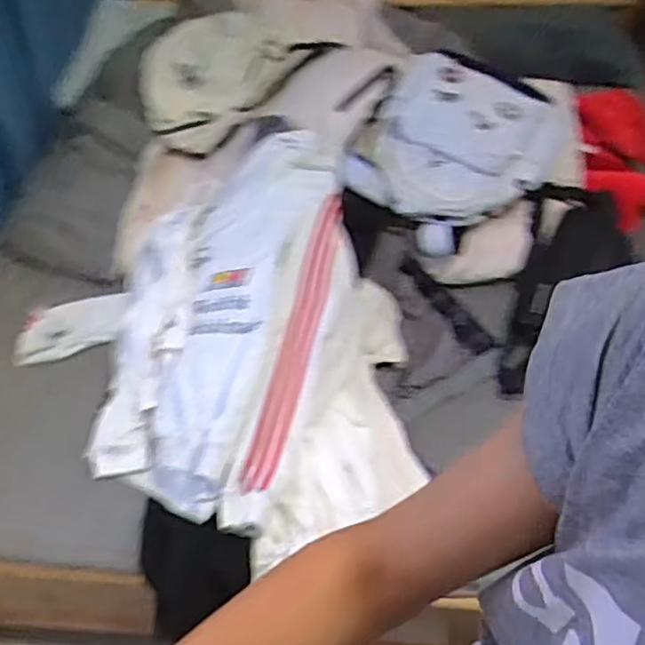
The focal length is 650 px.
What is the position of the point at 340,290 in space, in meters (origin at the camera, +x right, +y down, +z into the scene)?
(0.034, -0.061, 1.226)

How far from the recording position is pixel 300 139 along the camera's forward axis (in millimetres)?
1378

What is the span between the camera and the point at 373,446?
44.46 inches

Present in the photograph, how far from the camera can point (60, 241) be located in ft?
5.226

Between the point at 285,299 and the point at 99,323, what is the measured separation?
0.491 m

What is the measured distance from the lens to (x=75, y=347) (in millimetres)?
1398

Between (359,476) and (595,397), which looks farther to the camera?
(359,476)

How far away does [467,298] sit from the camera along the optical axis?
1398mm

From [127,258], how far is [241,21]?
0.701 meters

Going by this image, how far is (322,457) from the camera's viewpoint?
106.4 cm

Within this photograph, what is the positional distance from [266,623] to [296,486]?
61.1 cm

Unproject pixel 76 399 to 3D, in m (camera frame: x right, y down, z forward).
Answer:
(-0.514, 0.161, 1.361)

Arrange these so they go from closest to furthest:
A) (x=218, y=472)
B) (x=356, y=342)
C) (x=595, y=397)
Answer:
(x=595, y=397)
(x=218, y=472)
(x=356, y=342)

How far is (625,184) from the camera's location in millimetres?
1429

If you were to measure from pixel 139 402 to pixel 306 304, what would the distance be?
14.20 inches

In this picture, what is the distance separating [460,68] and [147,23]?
1096 mm

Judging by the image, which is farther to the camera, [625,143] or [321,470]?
[625,143]

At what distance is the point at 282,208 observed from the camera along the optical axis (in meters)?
1.311

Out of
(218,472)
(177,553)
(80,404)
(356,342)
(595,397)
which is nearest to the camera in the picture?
(595,397)

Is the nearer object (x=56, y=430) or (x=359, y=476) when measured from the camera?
(x=359, y=476)

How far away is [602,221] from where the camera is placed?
1.426 m

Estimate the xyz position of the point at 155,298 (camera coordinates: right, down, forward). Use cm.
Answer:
(-34.0, -4.8, 132.0)

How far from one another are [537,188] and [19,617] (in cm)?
135.1
